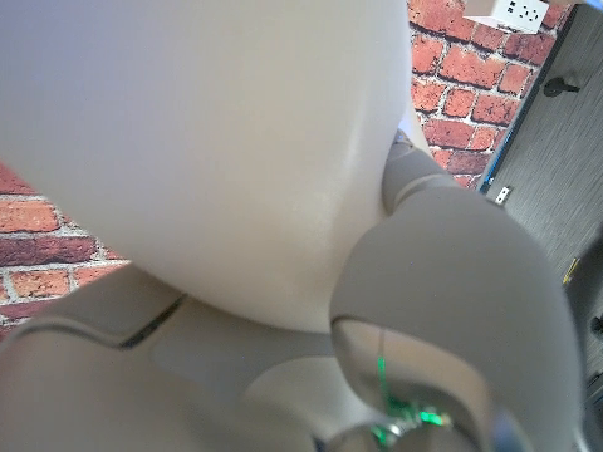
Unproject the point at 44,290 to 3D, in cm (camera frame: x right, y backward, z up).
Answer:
(-50.2, -55.9, -11.8)

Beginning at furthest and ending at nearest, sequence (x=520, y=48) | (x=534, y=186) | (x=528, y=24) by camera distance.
(x=534, y=186) > (x=520, y=48) > (x=528, y=24)

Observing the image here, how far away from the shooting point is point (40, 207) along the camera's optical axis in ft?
1.586

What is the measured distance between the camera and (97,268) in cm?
57.1

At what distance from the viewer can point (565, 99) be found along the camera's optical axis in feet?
4.603

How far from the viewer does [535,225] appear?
1533 millimetres

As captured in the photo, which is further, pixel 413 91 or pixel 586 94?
pixel 586 94

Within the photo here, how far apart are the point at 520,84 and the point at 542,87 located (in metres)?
1.133

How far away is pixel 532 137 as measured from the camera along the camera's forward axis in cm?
154.2

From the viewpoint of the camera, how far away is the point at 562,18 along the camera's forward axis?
64.2 cm

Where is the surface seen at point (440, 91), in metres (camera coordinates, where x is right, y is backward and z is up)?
(0.319, -0.642, 0.286)

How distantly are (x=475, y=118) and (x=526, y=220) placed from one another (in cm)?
121.9

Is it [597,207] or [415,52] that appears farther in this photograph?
[597,207]

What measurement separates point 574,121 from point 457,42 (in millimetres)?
1305

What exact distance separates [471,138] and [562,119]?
115.5 cm

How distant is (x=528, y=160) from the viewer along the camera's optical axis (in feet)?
5.116

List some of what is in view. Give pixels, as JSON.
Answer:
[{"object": "foam", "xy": [194, 126]}]

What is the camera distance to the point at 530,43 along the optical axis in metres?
0.655
